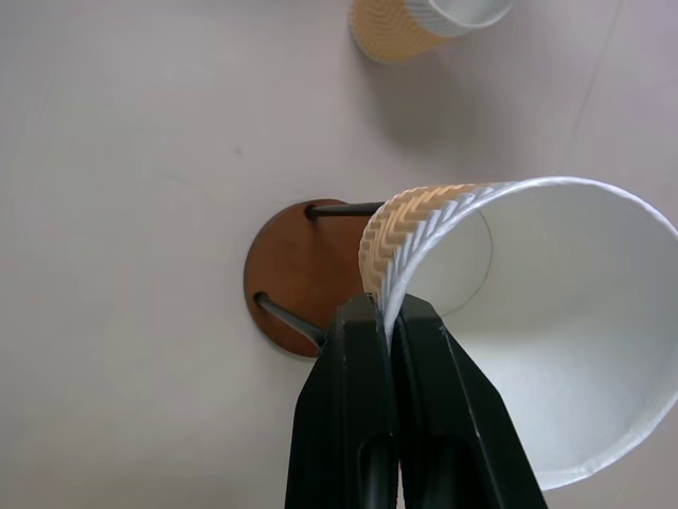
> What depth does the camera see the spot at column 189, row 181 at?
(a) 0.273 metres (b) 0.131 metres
a
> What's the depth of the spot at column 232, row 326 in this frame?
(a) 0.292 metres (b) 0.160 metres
a
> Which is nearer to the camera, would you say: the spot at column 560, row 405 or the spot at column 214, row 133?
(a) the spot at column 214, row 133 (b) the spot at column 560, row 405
b
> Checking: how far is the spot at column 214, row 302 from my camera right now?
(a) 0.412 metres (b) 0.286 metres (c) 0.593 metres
b
